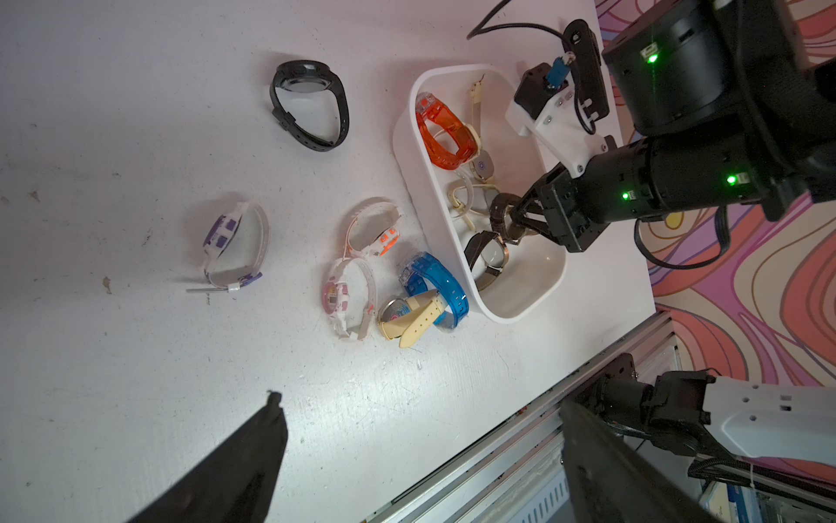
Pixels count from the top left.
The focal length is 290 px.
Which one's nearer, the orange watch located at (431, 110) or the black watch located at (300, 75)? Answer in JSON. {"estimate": "black watch"}
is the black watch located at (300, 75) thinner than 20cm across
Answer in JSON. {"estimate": true}
